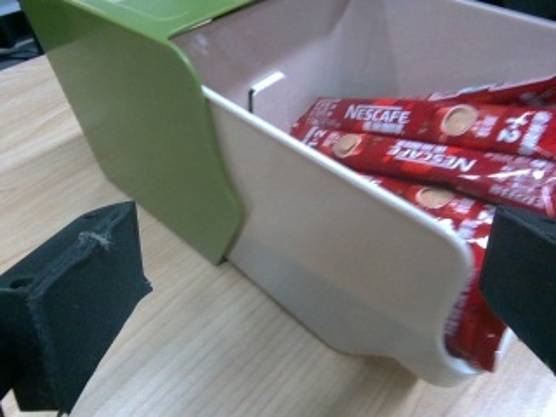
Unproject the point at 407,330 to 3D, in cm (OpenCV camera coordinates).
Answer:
(4.3, 4.0, 12.4)

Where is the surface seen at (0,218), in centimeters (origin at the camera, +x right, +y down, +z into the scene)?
(-18.3, 0.6, 24.6)

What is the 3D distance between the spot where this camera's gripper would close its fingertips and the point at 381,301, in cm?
3.6

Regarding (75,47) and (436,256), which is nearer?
(436,256)

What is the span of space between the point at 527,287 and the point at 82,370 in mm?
87

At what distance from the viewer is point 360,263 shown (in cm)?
12.1

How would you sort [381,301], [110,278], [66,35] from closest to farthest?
[110,278] → [381,301] → [66,35]

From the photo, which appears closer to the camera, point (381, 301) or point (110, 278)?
point (110, 278)

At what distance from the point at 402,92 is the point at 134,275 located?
7.28 inches

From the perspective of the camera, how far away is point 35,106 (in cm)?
33.6

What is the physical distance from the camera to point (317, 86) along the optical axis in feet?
0.771

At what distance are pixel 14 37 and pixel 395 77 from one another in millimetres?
2089

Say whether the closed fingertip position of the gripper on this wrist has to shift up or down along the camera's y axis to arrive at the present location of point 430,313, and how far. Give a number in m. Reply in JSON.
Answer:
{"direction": "down", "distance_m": 0.023}

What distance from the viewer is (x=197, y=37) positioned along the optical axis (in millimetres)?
153

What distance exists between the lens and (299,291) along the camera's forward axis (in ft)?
0.551

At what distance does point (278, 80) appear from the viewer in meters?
0.203

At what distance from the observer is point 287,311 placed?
0.641 feet

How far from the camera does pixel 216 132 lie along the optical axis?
13.5cm

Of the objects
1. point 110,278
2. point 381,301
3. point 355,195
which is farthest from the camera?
point 381,301

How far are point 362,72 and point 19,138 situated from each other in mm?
273

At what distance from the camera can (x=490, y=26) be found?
6.70 inches

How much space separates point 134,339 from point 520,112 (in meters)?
0.204

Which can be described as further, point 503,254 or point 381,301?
point 381,301

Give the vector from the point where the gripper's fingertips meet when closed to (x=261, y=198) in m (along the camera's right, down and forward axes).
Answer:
(-0.015, -0.011, 0.028)

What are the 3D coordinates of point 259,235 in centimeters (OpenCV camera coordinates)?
(-0.8, 1.2, 16.2)

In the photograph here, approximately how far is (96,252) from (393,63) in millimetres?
194

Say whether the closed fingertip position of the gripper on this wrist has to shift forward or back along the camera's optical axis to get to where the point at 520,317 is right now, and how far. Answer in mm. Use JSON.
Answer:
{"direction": "back", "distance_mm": 36}
